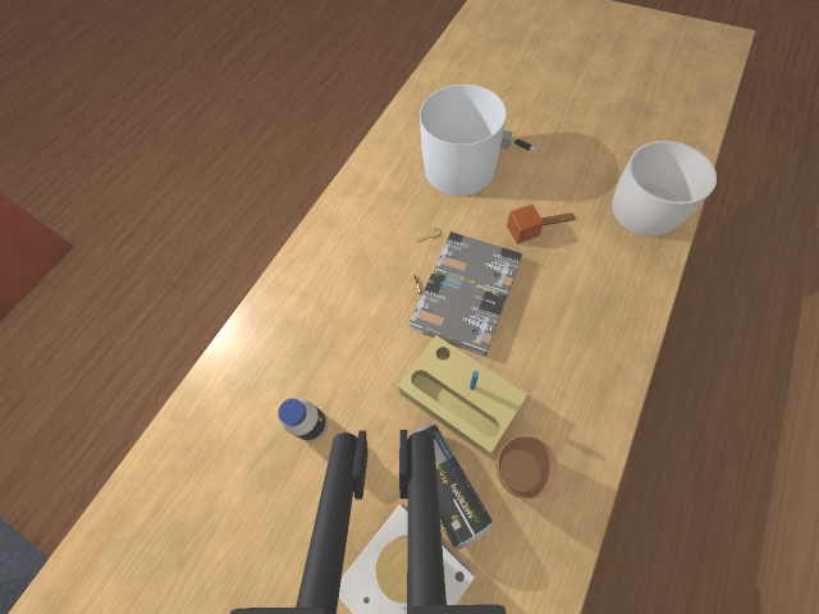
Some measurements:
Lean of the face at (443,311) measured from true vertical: 90°
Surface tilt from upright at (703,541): 0°
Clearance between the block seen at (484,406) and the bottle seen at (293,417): 104 mm
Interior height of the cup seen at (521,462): 54 mm
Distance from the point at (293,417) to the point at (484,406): 231 mm
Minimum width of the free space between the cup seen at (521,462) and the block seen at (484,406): 7 mm
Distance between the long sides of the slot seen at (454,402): 24 mm
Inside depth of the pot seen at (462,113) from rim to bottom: 115 mm
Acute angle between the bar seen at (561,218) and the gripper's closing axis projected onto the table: 9°
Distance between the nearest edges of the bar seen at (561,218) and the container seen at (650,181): 63 mm
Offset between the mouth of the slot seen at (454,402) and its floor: 27 mm
